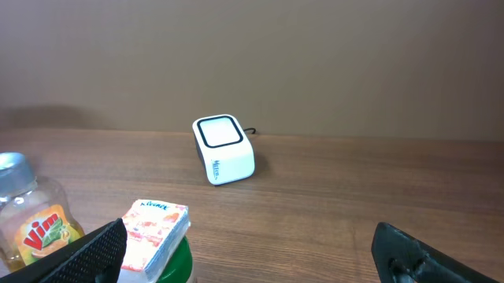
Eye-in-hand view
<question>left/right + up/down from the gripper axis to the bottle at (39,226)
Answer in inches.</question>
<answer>left 7.6 inches, down 3.8 inches</answer>
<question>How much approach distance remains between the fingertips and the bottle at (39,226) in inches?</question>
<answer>around 4.2 inches</answer>
